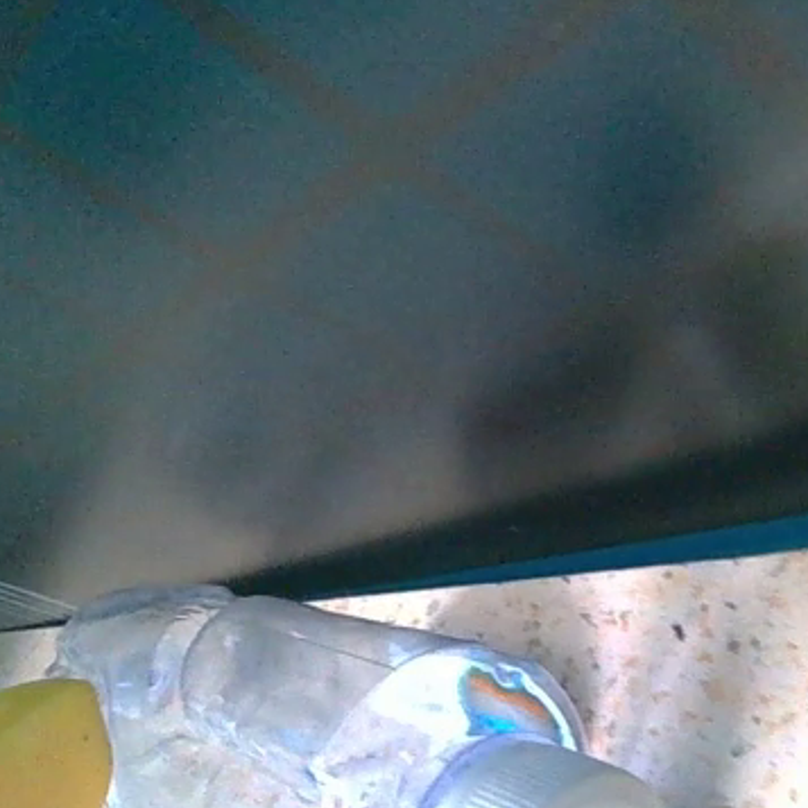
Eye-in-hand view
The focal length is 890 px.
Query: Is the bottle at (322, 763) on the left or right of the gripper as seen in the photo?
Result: left
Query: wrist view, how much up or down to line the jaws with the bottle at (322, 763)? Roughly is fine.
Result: 3 cm down in the wrist view.
